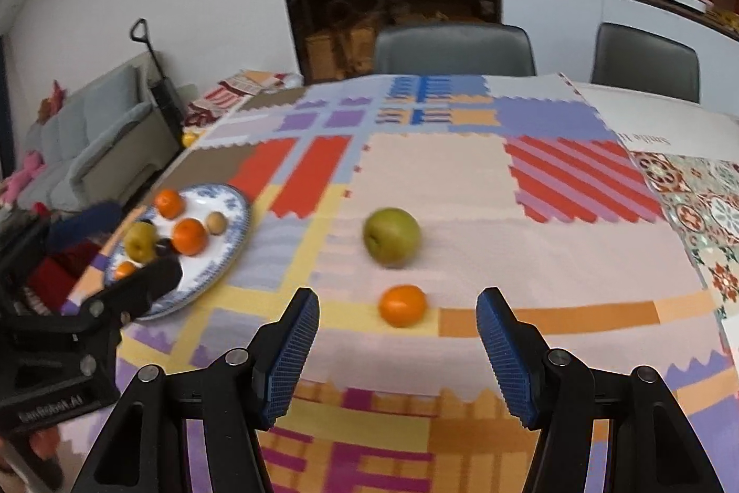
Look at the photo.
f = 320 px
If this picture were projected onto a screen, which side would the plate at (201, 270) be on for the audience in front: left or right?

Left

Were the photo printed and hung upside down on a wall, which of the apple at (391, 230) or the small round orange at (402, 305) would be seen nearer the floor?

The apple

